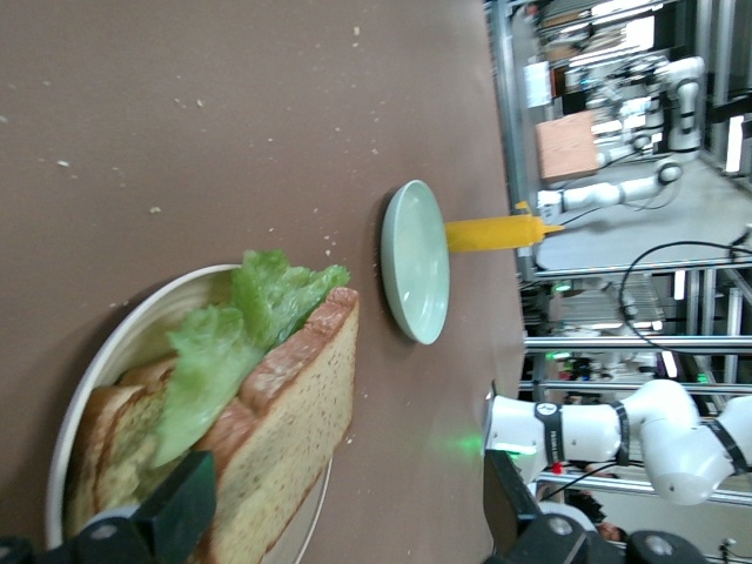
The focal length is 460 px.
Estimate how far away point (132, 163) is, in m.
0.233
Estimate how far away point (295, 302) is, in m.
0.261
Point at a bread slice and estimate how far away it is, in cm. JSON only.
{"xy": [273, 441], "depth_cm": 20.8}
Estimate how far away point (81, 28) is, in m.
0.213
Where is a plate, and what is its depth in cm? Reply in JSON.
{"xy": [414, 237], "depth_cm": 58.8}
